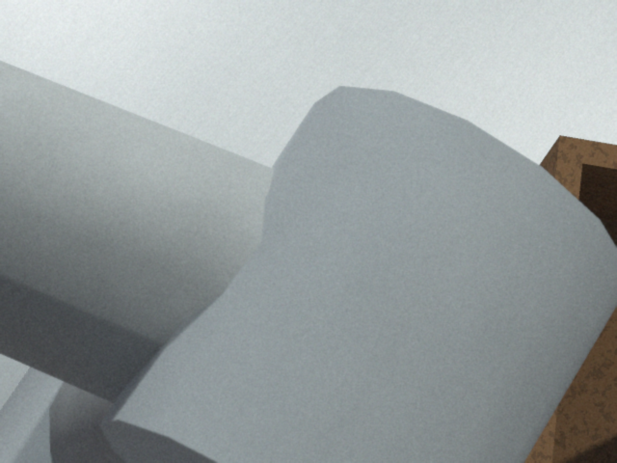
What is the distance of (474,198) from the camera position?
0.452m

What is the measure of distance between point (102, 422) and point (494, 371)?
90 millimetres

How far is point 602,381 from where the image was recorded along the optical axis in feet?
3.175

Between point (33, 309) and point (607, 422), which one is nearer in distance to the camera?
point (33, 309)

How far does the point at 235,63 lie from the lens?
996 mm

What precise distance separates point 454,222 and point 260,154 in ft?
1.765

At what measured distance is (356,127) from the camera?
0.466 m

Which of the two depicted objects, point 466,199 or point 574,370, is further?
point 574,370

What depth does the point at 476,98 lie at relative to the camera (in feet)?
3.294

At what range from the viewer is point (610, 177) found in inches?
36.74

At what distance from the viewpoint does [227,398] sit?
0.438 m

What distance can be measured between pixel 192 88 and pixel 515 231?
0.551 m

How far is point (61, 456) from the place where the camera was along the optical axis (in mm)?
688

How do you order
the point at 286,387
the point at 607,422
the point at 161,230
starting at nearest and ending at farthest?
1. the point at 286,387
2. the point at 161,230
3. the point at 607,422

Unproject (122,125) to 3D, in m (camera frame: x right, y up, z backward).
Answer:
(-0.043, 0.025, -0.486)

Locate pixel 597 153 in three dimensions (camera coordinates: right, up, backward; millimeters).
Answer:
(128, 34, -922)

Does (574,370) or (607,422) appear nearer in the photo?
(574,370)

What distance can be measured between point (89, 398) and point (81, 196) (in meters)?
0.181

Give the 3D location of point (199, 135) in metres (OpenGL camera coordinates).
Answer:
(-0.052, 0.045, -0.983)

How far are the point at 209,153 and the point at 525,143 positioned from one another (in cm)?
53.2

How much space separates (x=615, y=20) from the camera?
3.359 ft

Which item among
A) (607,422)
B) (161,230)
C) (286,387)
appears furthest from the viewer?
(607,422)

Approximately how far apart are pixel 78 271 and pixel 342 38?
55.2cm
